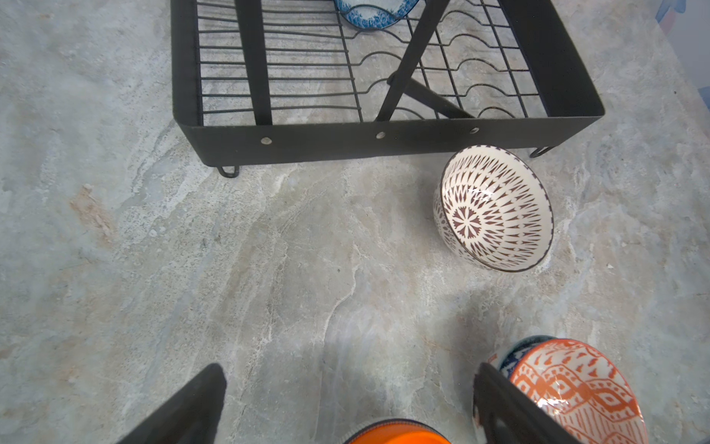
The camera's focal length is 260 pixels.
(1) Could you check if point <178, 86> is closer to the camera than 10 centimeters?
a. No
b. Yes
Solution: a.
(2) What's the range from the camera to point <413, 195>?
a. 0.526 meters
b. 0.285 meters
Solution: b.
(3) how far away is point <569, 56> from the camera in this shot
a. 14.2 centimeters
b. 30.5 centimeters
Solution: b.
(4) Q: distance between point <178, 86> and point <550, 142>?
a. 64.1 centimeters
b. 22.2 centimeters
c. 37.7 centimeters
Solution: c.
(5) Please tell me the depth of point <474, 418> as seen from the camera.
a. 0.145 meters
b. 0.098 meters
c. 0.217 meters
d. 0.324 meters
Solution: c.
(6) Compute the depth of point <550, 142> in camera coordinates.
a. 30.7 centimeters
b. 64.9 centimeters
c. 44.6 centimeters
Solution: a.
